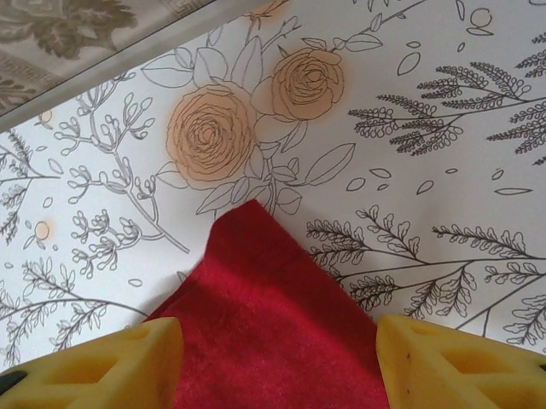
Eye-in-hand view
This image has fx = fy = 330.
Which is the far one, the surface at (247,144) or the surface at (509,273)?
surface at (247,144)
